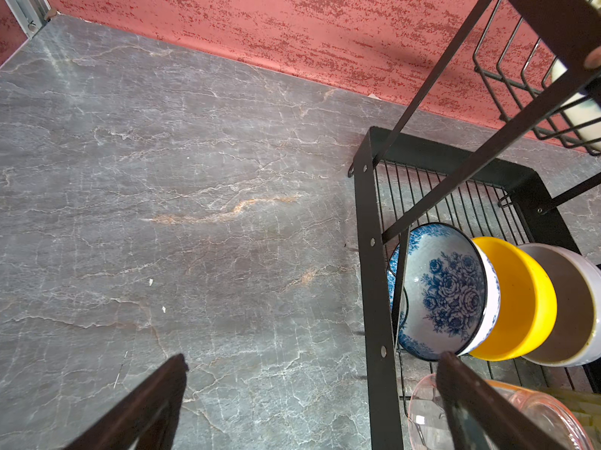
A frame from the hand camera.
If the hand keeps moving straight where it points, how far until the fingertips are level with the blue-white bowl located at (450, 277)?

0.151 metres

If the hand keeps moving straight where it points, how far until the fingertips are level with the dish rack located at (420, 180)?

0.324 metres

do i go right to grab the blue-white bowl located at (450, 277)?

yes

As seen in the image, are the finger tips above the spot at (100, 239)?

no

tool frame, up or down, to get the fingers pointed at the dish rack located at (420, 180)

down

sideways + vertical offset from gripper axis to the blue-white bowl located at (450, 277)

0.149 metres right, then 0.079 metres down

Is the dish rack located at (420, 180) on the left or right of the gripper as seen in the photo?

right

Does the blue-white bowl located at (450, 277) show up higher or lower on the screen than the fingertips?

higher

